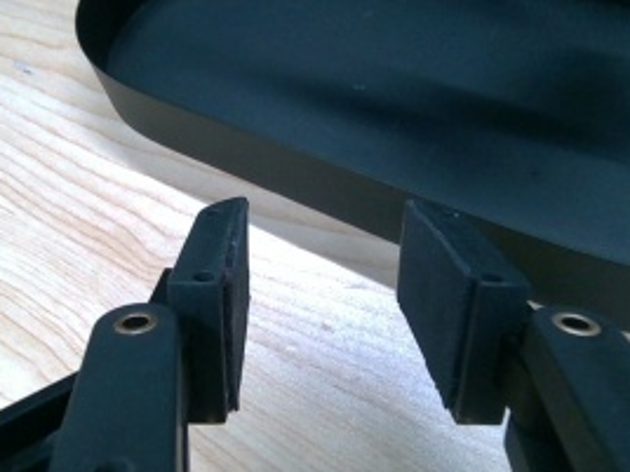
**How much distance lies between the tray wall at 280,172 and the spot at 24,27, point to point?**
19.3 cm

**Range to the tray wall at 280,172?**
16.3 cm

**In this image, is the spot at 334,264 over 30 cm away from the camera?**
no

**Which is at a greater distance from the camera, the spot at 24,27 or the spot at 504,179?**
the spot at 24,27

**Relative to the camera, is the spot at 332,414 nearer than the spot at 605,8?**
yes

**What's the range from the camera to the spot at 71,264?**
16.8 cm

**Report the depth value at the spot at 452,374.**
8.1 cm

